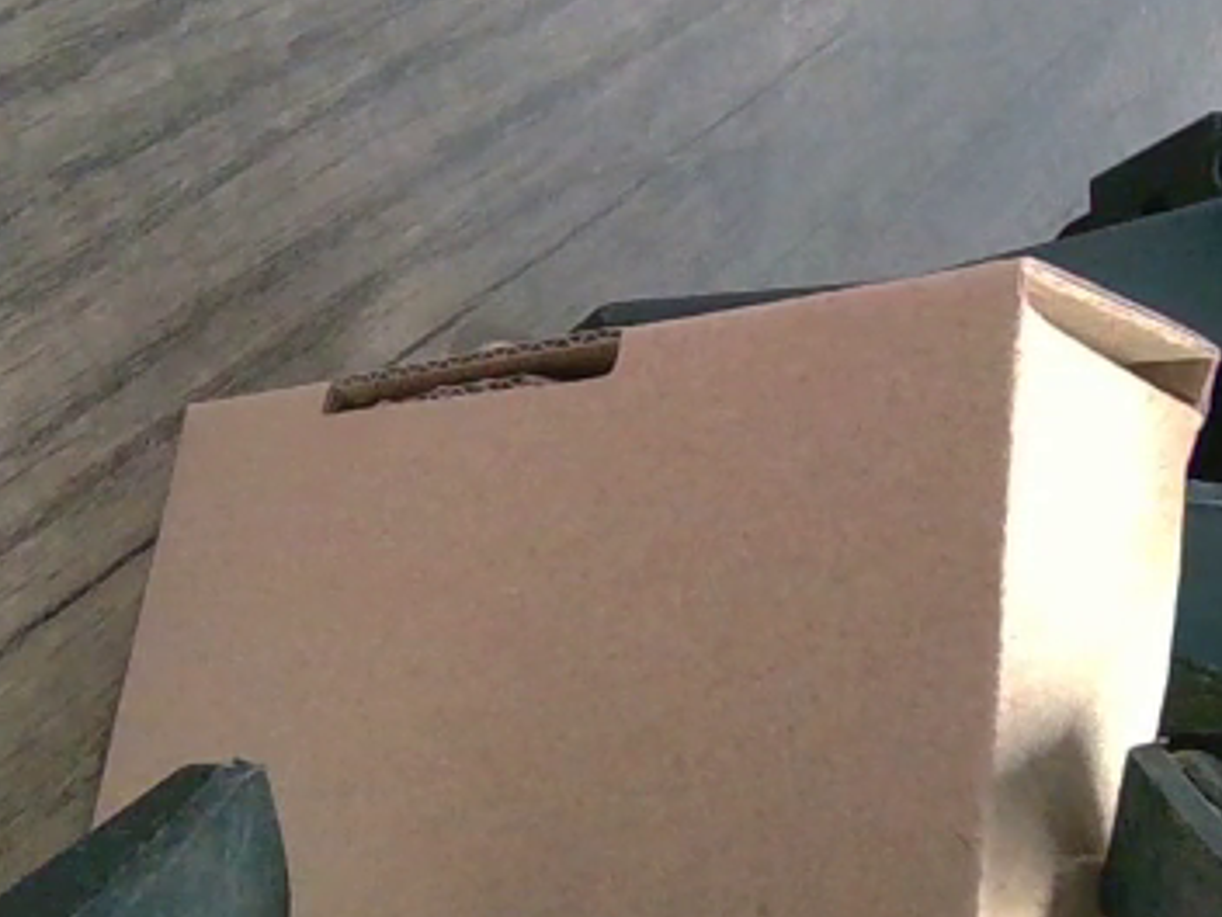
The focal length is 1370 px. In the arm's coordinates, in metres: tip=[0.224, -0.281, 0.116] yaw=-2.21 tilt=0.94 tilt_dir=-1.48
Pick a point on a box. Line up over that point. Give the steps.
Box: pixel (692, 679)
Spot straight below the gripper: (688, 839)
Error right in the image ≈ 0.005 m
Error up in the image ≈ 0.010 m
Image right, in the arm's axes = (cos(yaw), sin(yaw)) = (cos(-2.21), sin(-2.21)) = (-0.597, -0.803)
Image up, in the arm's axes = (-sin(yaw), cos(yaw)) = (0.803, -0.597)
Move = error right * image right + error up * image up = 0.005 * (-0.597, -0.803) + 0.010 * (0.803, -0.597) = (0.005, -0.010) m
Goal = tip + move = (0.224, -0.281) + (0.005, -0.010) = (0.229, -0.291) m
Length of the move = sqrt(0.005^2 + (-0.010)^2) = 0.011 m
Lined up before the move (within 0.02 m)? 0.011 < 0.02, so yes
